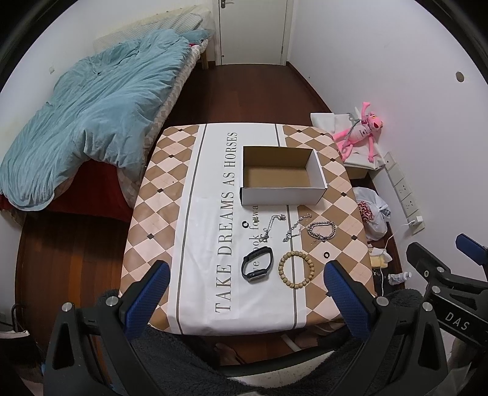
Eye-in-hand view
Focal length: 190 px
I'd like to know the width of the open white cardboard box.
approximately 194 mm
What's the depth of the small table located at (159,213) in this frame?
approximately 400 mm
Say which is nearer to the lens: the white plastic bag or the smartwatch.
the smartwatch
